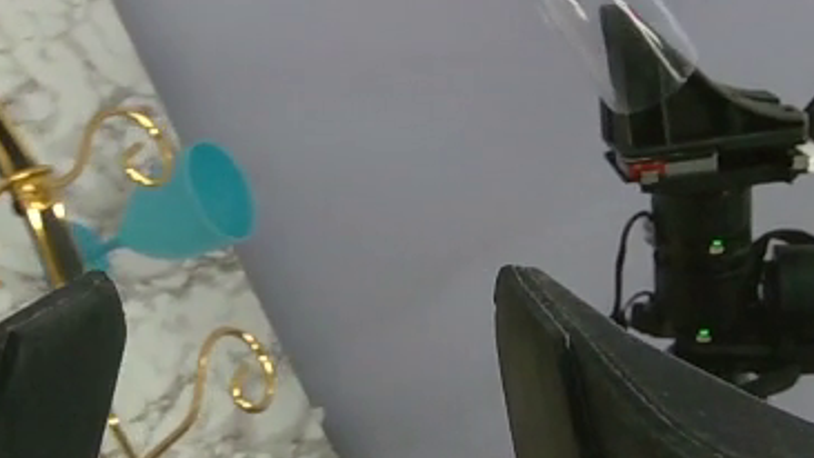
Question: How far must I push the gripper forward so the fingertips line up with the rack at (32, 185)?
Answer: 5.5 inches

Question: Left or right of the gripper: the rack?
Answer: left

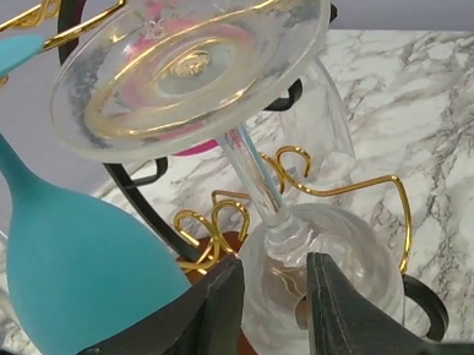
Question: How far must I push the gripper forward so the fingertips line up with the stem at (18, 176)?
Answer: 2.4 inches

Question: Left or right of the gripper: the stem at (18, 176)?
Answer: left

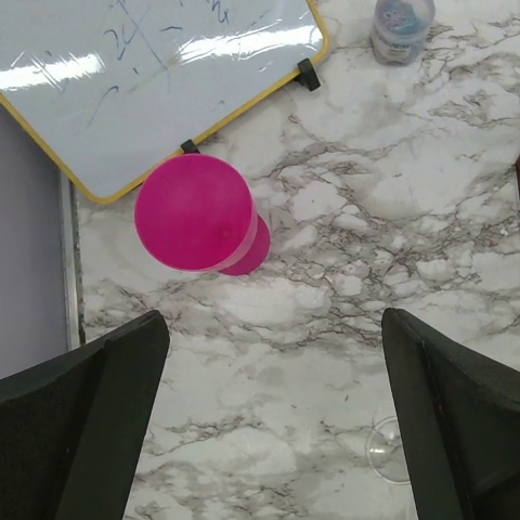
Question: How far must I push the gripper forward so the fingertips line up with the whiteboard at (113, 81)?
Answer: 12.2 inches

Question: Left or right of the gripper: the whiteboard?
Answer: left

